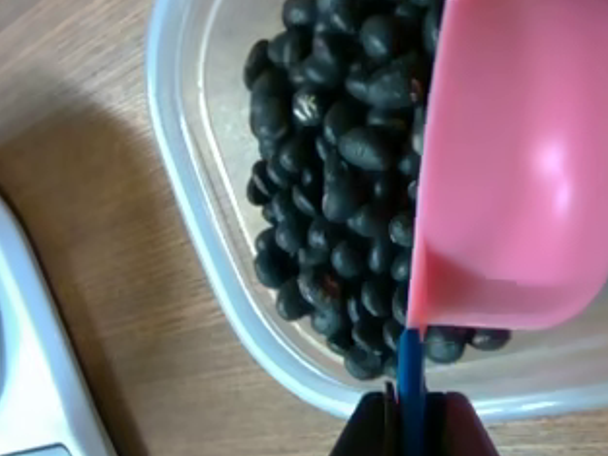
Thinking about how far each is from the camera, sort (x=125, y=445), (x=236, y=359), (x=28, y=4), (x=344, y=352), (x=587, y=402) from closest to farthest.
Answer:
1. (x=587, y=402)
2. (x=344, y=352)
3. (x=236, y=359)
4. (x=28, y=4)
5. (x=125, y=445)

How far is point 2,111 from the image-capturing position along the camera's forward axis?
317 millimetres

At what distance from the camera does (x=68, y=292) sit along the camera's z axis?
321mm

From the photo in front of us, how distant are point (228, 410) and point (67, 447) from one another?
8.2cm

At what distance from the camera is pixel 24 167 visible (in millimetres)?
317

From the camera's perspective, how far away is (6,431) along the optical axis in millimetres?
332

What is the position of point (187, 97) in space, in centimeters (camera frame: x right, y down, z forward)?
(-2.6, -3.1, 15.3)

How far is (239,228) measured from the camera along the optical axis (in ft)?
0.52

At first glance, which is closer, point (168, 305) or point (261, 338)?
point (261, 338)

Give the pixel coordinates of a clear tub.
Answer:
[191, 76]

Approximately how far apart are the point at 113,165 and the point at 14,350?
99 millimetres

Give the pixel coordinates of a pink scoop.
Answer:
(525,163)

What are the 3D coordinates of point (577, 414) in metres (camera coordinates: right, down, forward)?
(0.085, 0.059, 0.188)

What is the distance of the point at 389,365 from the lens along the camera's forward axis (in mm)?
141

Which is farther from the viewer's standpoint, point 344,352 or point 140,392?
point 140,392

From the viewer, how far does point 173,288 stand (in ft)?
0.92

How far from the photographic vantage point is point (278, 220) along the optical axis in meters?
0.15

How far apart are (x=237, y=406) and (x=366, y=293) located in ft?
0.50

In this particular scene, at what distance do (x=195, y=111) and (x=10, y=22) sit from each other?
187mm
